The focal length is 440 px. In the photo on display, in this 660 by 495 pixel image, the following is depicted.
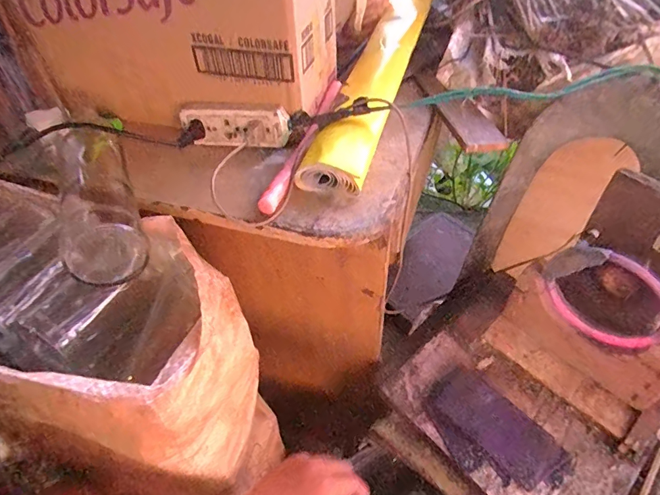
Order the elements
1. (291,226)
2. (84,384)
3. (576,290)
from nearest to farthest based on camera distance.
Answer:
(84,384)
(291,226)
(576,290)

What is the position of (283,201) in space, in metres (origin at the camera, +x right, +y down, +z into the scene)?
(-0.049, -0.049, 0.467)

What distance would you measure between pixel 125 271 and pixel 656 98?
0.654 meters

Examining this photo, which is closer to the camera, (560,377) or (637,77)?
(637,77)

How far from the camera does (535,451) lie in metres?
0.554

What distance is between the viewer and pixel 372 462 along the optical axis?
2.370 feet

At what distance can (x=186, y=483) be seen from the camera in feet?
1.508

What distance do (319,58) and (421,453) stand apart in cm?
53.2

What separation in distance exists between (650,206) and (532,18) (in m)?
0.293

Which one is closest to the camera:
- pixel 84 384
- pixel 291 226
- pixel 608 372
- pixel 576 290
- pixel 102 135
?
pixel 84 384

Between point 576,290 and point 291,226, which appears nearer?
point 291,226

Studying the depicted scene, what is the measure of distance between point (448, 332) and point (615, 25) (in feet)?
1.568

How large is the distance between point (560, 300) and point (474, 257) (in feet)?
0.508

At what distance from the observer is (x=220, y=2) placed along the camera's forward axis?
502mm

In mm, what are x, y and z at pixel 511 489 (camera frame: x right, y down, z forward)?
(220, 293, 534)

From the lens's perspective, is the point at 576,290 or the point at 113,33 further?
the point at 576,290

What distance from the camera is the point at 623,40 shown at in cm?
59.3

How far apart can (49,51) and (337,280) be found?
502mm

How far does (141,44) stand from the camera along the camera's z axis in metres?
0.595

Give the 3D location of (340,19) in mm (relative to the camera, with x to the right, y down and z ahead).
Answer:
(18, -395, 762)

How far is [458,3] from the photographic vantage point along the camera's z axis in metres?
0.745

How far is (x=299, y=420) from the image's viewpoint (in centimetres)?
77.7

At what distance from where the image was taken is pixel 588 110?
596 mm
